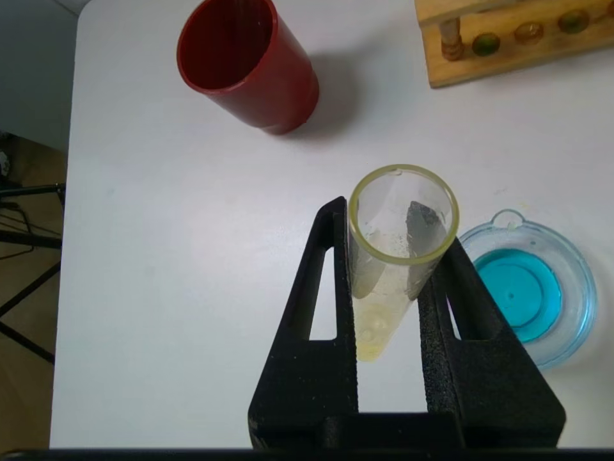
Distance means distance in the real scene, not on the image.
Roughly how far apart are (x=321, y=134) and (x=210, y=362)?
0.215m

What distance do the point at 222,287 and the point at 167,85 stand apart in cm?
22.0

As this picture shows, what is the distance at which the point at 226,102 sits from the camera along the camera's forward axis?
29.7 cm

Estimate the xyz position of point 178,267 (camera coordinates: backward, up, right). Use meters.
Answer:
(-0.389, -0.033, -0.117)

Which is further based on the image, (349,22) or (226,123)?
(226,123)

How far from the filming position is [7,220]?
5.662 feet

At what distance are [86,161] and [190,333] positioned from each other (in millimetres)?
232

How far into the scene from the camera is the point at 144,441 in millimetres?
371

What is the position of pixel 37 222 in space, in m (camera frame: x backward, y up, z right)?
(-1.660, 0.031, -1.024)

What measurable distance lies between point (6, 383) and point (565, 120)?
193.1 centimetres

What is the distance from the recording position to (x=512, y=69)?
292 mm

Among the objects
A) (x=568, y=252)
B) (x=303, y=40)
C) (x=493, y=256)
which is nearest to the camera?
(x=568, y=252)

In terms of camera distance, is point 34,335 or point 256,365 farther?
point 34,335

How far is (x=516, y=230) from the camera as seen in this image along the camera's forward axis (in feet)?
0.884

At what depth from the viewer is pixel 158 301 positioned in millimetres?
391

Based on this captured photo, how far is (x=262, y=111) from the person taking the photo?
0.313m

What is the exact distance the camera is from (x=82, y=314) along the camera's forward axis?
0.427m
